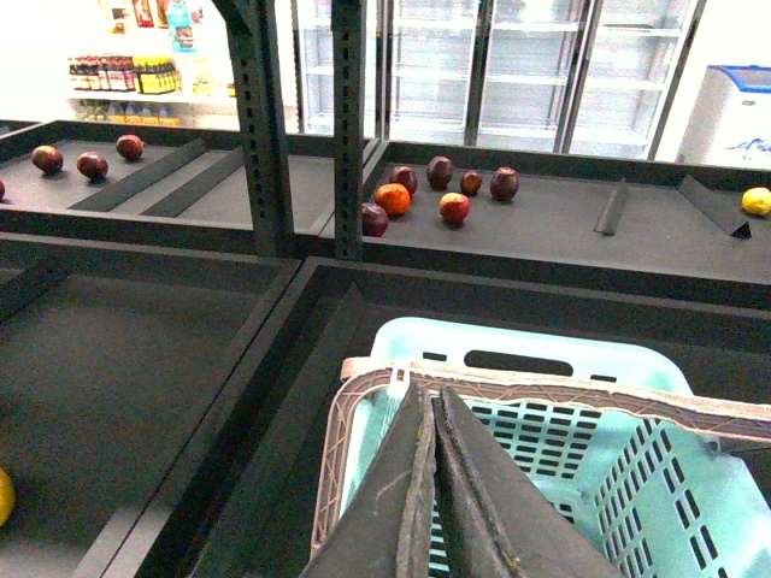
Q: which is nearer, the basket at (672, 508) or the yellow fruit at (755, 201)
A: the basket
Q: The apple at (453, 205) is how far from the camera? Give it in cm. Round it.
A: approx. 121 centimetres
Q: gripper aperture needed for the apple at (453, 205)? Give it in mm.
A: approx. 75 millimetres
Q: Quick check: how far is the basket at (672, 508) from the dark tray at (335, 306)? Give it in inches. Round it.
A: approx. 24 inches
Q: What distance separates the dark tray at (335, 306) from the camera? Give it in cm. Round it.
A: approx. 88 centimetres
